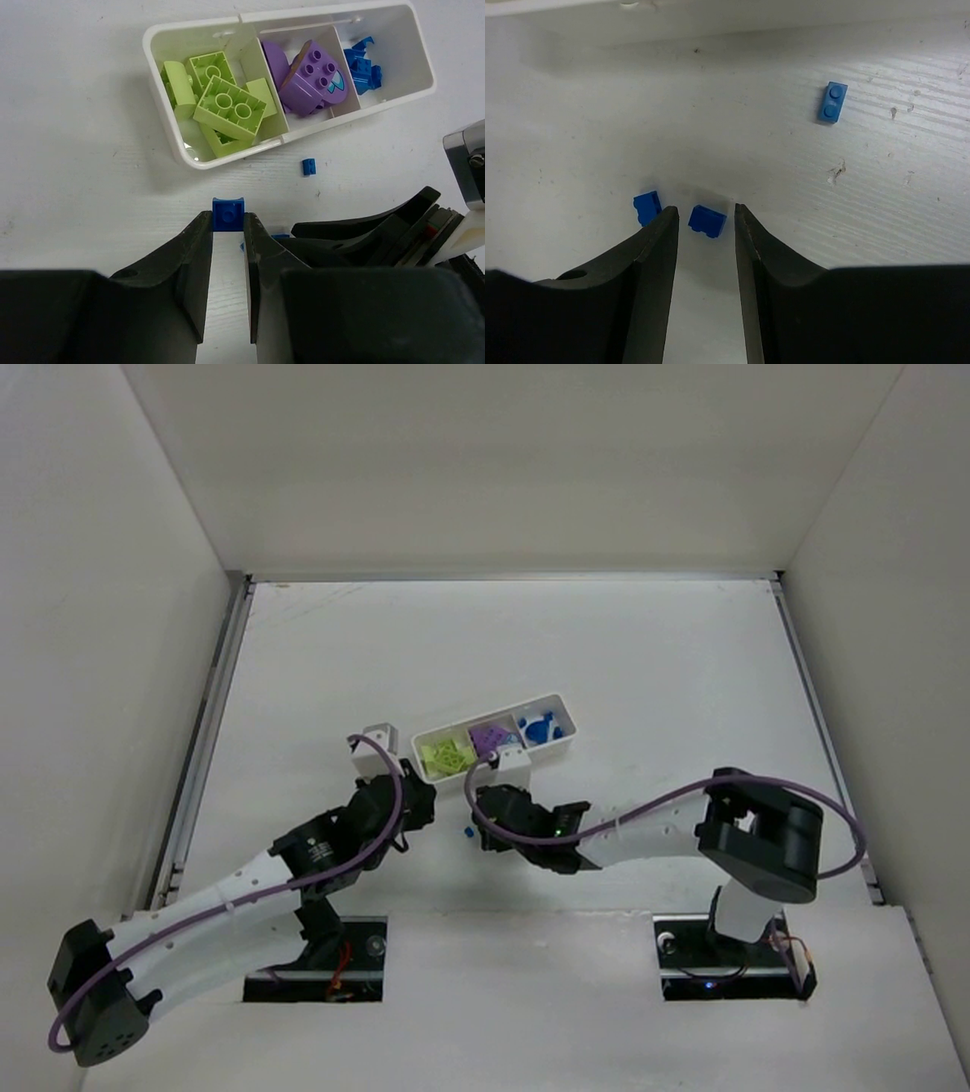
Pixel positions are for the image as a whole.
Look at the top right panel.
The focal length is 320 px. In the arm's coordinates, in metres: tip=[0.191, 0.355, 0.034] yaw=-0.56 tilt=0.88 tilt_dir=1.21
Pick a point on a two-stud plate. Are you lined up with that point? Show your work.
Two-stud plate: at (831, 103)
Going straight down, the gripper lands at: (708, 210)
Gap right in the picture ≈ 0.056 m
Gap up in the picture ≈ 0.047 m
Picture right, in the arm's axes = (cos(yaw), sin(yaw)) = (cos(-0.56), sin(-0.56)) = (0.847, -0.531)
Picture up, in the arm's axes = (-sin(yaw), cos(yaw)) = (0.531, 0.847)
Move = gap right * picture right + gap up * picture up = 0.056 * (0.847, -0.531) + 0.047 * (0.531, 0.847) = (0.072, 0.010) m
New position = tip + move = (0.191, 0.355) + (0.072, 0.010) = (0.263, 0.365) m
Length of the move = sqrt(0.072^2 + 0.010^2) = 0.073 m
Lined up (within 0.02 m)? 0.073 >= 0.02, so no
